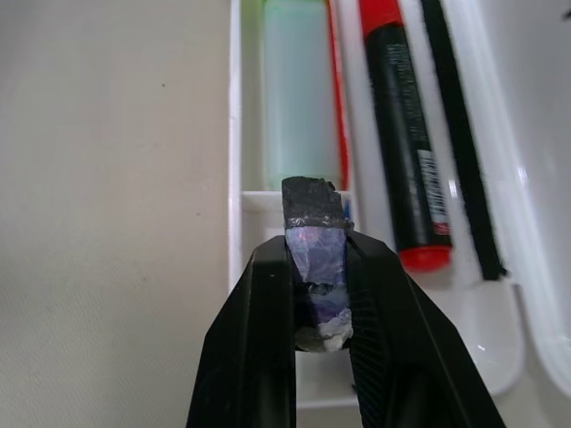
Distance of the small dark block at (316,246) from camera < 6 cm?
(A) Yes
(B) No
B
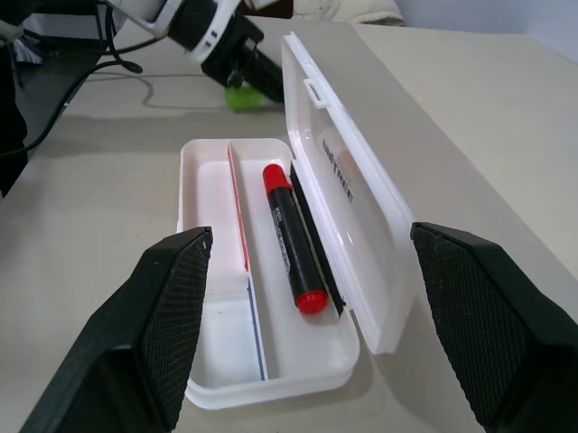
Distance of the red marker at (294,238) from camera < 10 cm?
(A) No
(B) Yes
A
